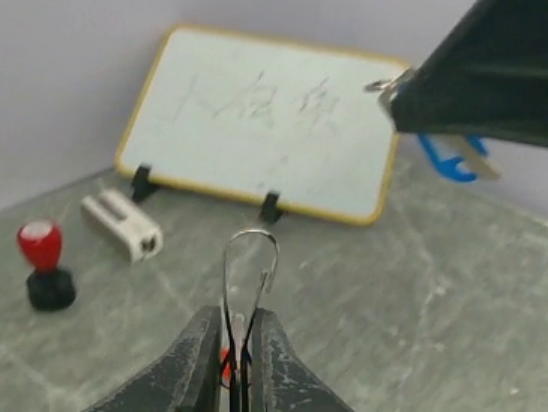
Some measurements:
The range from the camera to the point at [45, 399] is 42.4 cm.
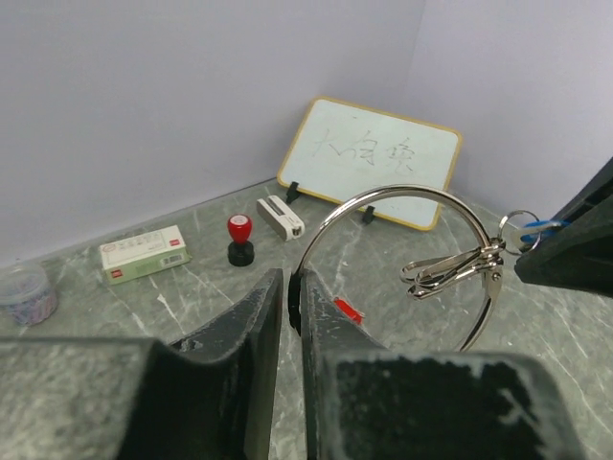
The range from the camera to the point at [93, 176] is 56.5 cm.
